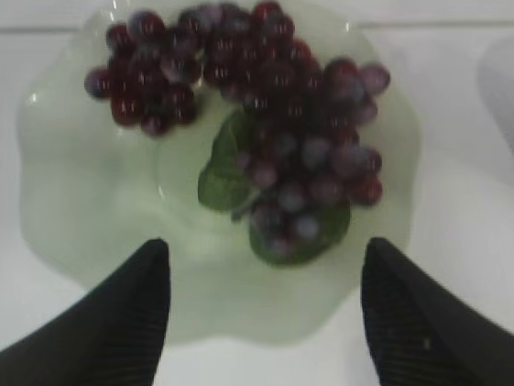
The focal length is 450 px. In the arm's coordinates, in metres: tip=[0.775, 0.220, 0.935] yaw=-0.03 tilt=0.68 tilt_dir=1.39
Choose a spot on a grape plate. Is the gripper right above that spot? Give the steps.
Grape plate: at (76, 222)
Spot straight below the gripper: (231, 280)
Offset right in the picture ≈ -0.095 m
Offset up in the picture ≈ 0.033 m
Picture right, in the arm's axes = (cos(yaw), sin(yaw)) = (cos(-0.03), sin(-0.03)) = (1.000, -0.030)
Picture up, in the arm's axes = (-sin(yaw), cos(yaw)) = (0.030, 1.000)
Move = offset right × picture right + offset up × picture up = -0.095 × (1.000, -0.030) + 0.033 × (0.030, 1.000) = (-0.094, 0.036) m
Goal = tip + move = (0.775, 0.220) + (-0.094, 0.036) = (0.681, 0.256) m
Length of the move = √((-0.094)² + 0.036²) = 0.101 m
Lined up (within 0.02 m)? 0.101 ≥ 0.02, so no
